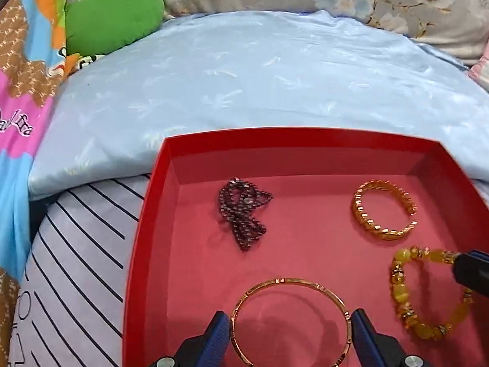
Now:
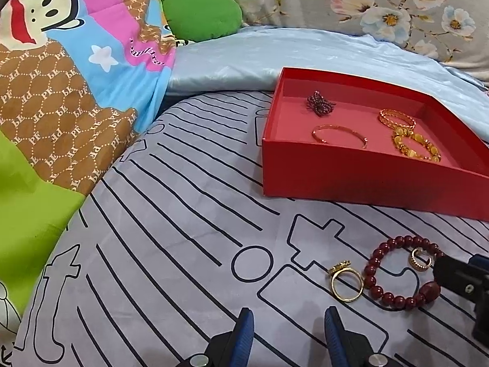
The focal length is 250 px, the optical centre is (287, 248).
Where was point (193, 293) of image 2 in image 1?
out of view
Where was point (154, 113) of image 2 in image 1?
[24, 246]
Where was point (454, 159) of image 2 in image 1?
hidden
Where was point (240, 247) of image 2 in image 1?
out of view
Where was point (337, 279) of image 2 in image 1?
out of view
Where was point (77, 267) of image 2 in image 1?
out of view
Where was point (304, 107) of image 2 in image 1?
[215, 217]
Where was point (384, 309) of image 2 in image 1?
out of view
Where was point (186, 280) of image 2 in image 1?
out of view
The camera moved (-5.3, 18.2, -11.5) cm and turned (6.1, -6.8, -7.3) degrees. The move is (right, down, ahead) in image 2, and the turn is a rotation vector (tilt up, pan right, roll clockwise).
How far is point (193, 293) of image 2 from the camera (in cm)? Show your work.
In image 1: out of view, so can't triangulate
Depth by eye ≈ 13.5 cm
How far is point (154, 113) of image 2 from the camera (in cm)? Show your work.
In image 1: (24, 246)
Lens distortion: too large to triangulate
Depth by eye ≈ 29.0 cm
